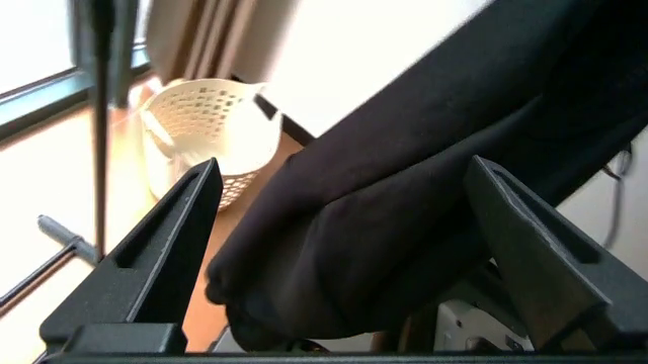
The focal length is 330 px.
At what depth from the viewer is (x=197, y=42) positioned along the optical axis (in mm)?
1176

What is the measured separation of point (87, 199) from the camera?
1005 mm

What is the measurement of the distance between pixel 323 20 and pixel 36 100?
973 mm

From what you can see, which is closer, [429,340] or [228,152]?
[429,340]

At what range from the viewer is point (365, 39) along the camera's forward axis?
1168 millimetres

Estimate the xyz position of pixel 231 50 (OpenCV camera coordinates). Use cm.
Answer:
(-30.4, -44.8, 110.5)

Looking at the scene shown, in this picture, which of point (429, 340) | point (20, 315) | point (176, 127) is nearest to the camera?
point (429, 340)

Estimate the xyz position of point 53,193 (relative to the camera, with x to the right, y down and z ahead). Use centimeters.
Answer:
(-80.0, 3.5, 96.6)

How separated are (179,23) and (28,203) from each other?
0.713 meters

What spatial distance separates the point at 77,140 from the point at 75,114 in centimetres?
11.1

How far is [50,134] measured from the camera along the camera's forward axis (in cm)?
105.3

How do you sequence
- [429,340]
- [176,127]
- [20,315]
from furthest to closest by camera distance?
[176,127] > [20,315] > [429,340]

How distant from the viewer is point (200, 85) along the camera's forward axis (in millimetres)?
1076

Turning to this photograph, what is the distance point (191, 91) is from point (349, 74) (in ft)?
1.920

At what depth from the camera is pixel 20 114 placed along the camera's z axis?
3.220 feet

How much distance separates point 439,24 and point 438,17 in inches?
0.88

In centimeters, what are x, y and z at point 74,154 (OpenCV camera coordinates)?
(-80.7, -9.1, 106.0)

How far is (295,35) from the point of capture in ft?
4.038

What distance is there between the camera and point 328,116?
56.17 inches

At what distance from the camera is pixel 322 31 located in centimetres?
119.3

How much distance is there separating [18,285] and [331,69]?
1.160m

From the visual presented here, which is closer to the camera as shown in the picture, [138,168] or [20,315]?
[20,315]
